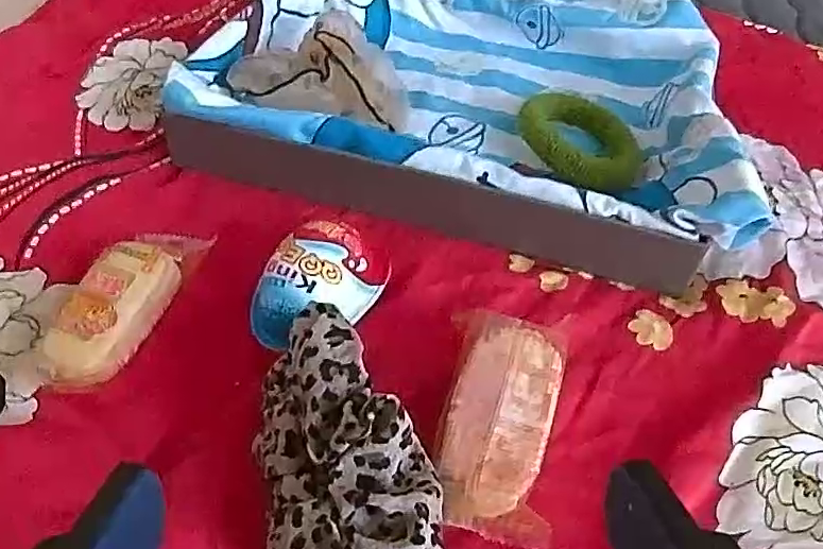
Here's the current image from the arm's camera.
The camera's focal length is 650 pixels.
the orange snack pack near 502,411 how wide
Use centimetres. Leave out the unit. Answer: 4.1
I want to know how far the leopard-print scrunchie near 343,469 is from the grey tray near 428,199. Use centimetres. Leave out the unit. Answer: 16.0
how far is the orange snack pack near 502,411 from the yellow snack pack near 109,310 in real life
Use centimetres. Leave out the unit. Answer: 17.0
